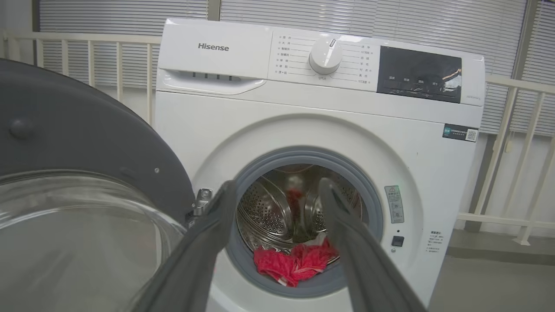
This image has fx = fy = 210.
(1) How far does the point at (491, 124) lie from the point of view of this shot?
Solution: I'd say 123.1 cm.
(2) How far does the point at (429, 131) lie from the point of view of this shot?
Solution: I'd say 37.2 cm.
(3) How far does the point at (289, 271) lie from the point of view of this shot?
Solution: I'd say 48.9 cm.
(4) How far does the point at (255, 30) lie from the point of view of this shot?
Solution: I'd say 36.9 cm.
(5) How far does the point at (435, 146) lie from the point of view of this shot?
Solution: I'd say 37.6 cm.
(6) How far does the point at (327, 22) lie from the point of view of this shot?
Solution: I'd say 103.4 cm.
